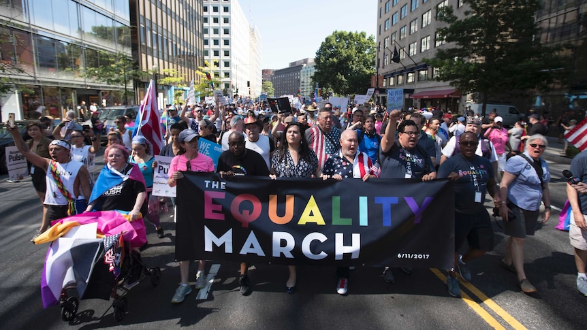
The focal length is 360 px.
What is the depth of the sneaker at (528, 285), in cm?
405.9
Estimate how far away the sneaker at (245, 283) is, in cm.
412.1
